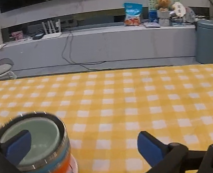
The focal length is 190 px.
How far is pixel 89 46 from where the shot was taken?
1.837 metres

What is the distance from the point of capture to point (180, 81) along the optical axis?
60.0 centimetres

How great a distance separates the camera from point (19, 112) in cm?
53.4

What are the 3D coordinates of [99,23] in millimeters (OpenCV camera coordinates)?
(-66, -694, 1991)

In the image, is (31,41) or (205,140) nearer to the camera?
(205,140)

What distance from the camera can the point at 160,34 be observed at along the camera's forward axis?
5.739 ft

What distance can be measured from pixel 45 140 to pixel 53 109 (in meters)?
0.250

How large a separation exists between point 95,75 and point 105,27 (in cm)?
137.2

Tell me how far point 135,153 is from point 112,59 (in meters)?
1.589

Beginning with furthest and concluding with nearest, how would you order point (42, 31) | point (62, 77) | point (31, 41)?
point (42, 31) → point (31, 41) → point (62, 77)

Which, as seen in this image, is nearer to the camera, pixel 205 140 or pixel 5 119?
pixel 205 140

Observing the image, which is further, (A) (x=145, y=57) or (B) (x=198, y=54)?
(A) (x=145, y=57)

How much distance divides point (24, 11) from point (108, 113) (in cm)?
193.1

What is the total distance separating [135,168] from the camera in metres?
0.331

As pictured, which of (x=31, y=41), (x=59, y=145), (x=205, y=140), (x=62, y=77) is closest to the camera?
(x=59, y=145)

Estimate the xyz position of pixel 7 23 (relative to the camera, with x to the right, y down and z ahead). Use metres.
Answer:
(-1.186, -0.781, 1.978)

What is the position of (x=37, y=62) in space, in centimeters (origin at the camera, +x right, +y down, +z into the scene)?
(-73.9, -26.4, 193.1)

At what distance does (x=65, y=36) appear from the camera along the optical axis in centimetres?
180.5

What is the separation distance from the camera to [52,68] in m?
1.917

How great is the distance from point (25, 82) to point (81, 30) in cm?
133.7

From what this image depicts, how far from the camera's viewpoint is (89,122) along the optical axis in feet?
1.532

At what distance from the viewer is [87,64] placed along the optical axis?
1.910 meters

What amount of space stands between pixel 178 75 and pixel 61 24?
1.680 m
